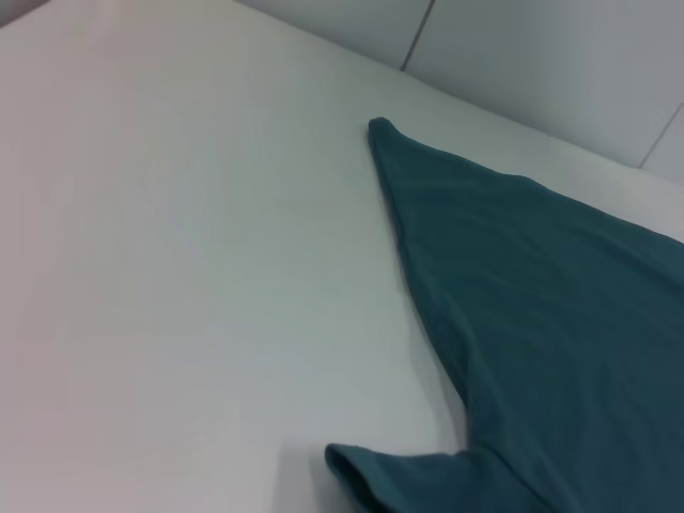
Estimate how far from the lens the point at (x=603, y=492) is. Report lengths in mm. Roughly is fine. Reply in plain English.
About 303 millimeters.
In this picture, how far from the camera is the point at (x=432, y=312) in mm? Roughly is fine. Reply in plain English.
It's roughly 383 millimeters from the lens.
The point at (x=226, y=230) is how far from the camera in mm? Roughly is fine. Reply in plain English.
Roughly 373 millimeters from the viewpoint.
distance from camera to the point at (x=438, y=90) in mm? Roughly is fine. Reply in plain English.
About 920 millimeters.
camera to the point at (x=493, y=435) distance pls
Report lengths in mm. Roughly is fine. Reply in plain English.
That's 300 millimeters.
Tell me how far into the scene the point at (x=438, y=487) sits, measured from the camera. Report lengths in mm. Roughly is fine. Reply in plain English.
Roughly 268 millimeters from the viewpoint.
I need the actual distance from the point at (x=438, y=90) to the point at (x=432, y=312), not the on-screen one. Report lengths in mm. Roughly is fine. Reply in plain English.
Approximately 608 millimeters.
